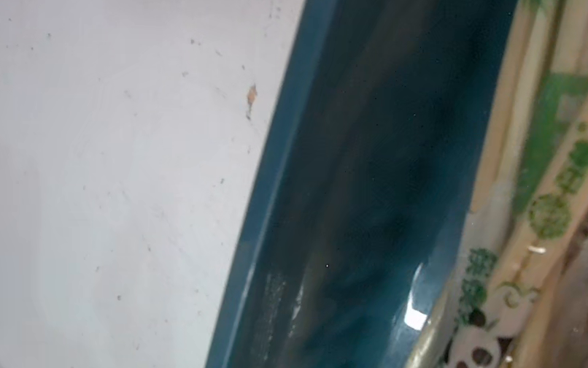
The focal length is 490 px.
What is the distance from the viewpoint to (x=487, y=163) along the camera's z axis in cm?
10.1

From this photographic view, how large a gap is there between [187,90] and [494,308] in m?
0.135

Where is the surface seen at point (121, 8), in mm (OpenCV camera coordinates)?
(-63, -61, 207)

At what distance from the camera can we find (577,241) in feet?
0.293

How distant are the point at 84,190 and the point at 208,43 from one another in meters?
0.094

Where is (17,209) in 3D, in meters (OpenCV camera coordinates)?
(-0.133, 0.013, 0.269)

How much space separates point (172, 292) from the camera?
0.682ft

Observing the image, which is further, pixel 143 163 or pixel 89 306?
pixel 89 306

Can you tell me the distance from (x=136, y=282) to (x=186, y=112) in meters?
0.075

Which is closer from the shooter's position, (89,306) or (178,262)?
(178,262)

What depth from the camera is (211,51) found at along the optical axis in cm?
18.2

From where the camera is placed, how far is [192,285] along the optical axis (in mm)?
201

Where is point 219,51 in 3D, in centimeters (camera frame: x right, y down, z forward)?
(-2.4, -4.2, 18.0)

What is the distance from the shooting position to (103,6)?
0.213 meters

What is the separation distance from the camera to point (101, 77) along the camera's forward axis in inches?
8.60

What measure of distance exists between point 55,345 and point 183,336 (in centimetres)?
9.5

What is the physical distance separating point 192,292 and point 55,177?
9.1 cm

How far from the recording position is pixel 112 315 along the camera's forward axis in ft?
0.766

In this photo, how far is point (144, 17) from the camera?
0.656 feet

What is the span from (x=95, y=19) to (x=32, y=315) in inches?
5.77

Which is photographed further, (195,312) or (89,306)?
(89,306)
